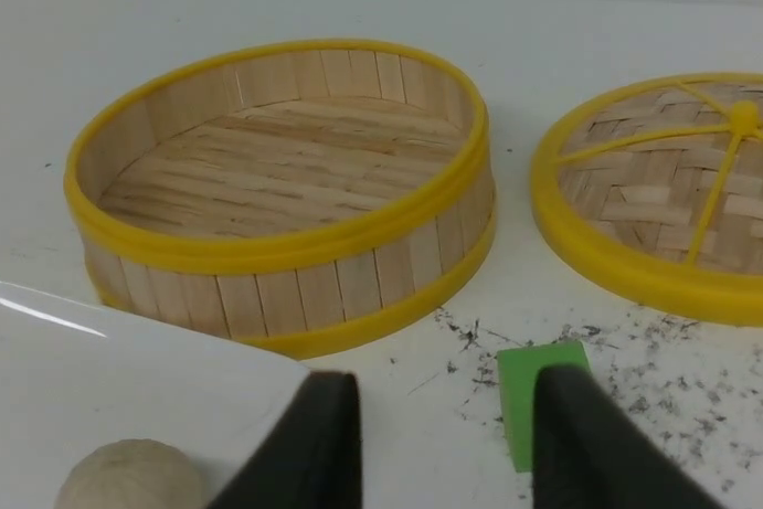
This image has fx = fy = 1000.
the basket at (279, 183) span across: 20 cm.
